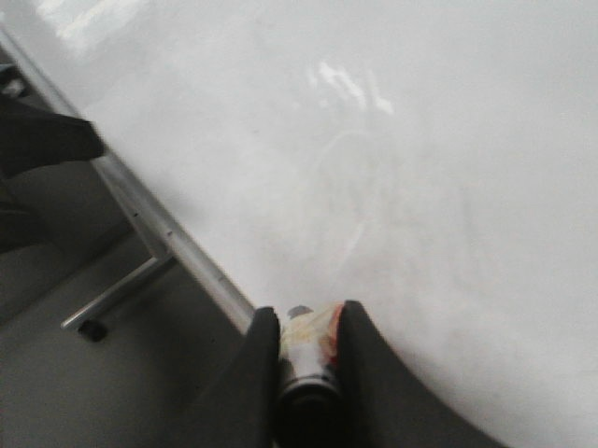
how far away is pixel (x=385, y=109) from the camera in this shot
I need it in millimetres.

The distance from the camera to pixel (x=385, y=109) is 236mm.

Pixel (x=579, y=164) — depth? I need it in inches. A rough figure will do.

From the viewpoint of this photo, pixel (x=579, y=164) is 7in away.

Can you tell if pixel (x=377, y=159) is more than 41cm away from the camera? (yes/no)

No

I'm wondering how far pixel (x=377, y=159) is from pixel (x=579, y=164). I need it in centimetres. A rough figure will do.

The actual distance between pixel (x=579, y=164) and pixel (x=377, y=159) is close to 9cm.

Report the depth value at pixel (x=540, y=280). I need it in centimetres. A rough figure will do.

The depth of pixel (x=540, y=280) is 20cm.

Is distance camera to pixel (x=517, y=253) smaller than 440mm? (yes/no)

Yes

